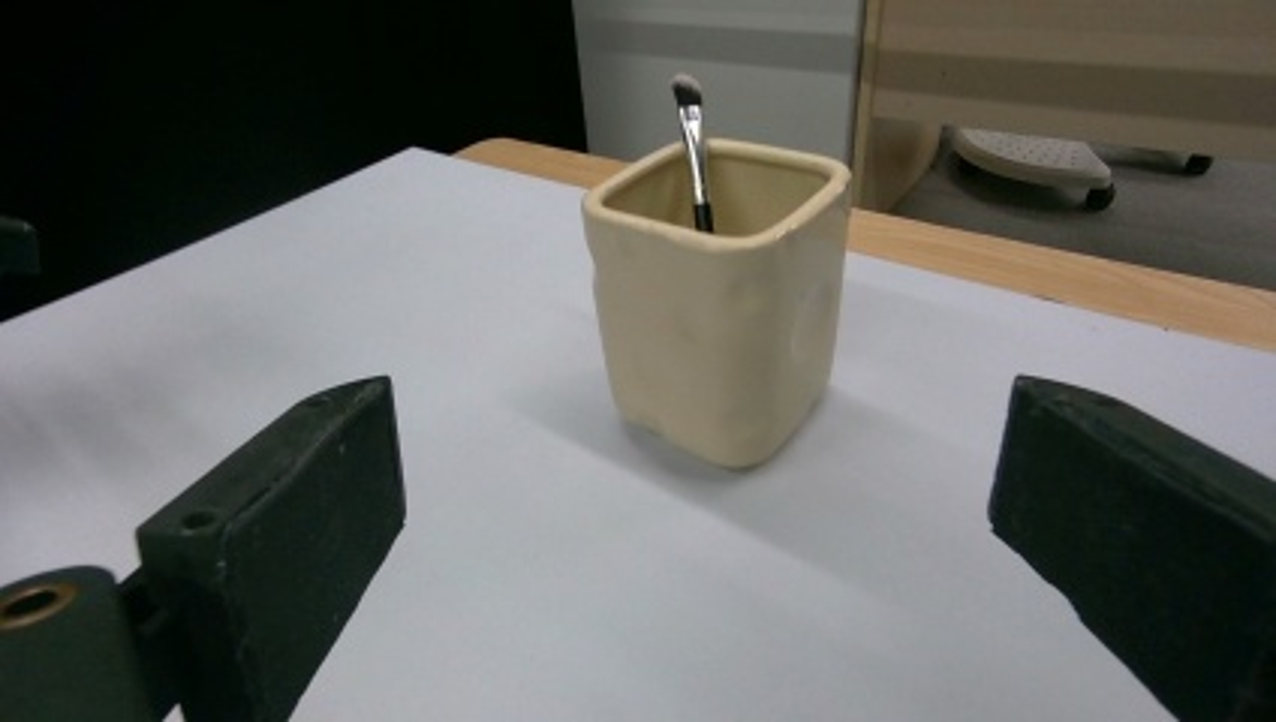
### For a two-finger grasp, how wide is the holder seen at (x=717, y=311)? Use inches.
roughly 3.8in

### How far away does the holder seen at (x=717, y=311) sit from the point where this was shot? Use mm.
Somewhere near 213mm.

